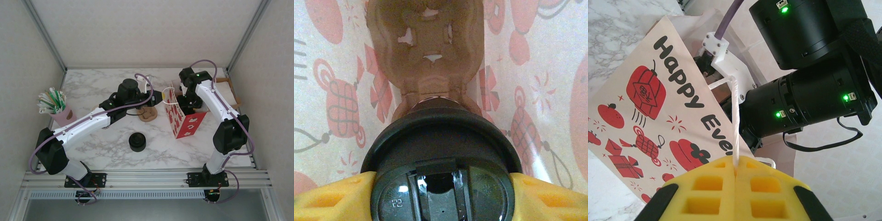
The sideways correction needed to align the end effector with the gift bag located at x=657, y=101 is 80 mm left.
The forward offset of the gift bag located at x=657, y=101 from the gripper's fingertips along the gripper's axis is 91 mm.
